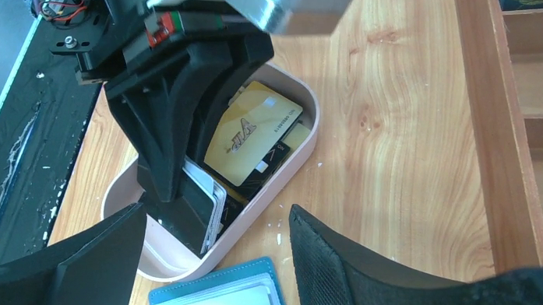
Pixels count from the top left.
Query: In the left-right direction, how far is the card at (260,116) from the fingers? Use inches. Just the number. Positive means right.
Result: +1.3
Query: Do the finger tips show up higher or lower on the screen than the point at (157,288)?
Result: higher
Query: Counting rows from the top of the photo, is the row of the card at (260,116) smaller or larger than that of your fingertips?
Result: smaller
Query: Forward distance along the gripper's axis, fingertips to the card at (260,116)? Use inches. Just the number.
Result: 5.3
